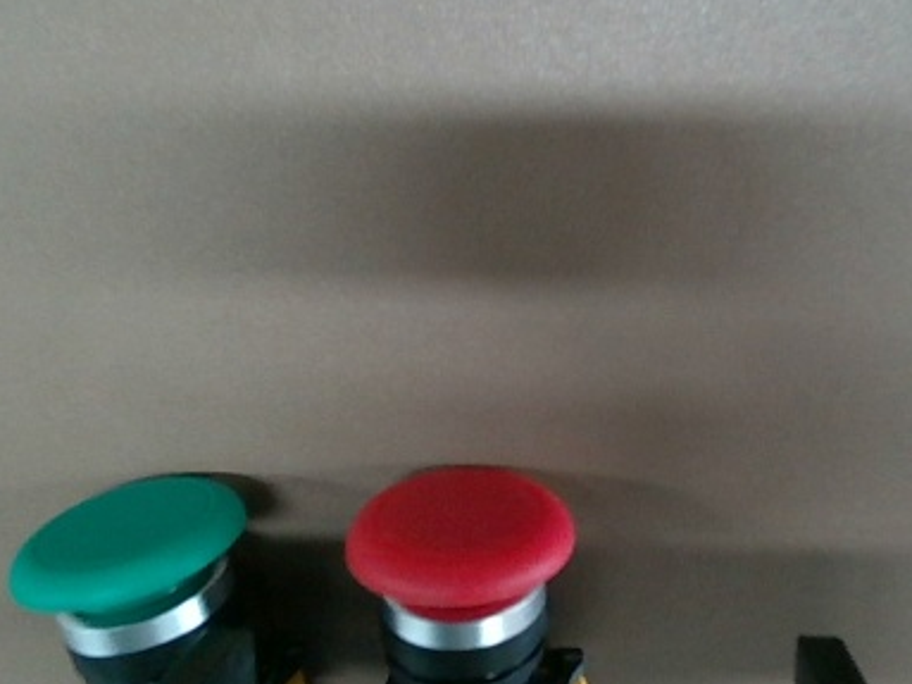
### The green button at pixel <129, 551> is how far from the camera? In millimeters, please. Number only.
155

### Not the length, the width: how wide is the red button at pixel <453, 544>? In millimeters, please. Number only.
38

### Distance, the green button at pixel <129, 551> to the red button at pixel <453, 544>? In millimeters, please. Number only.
55

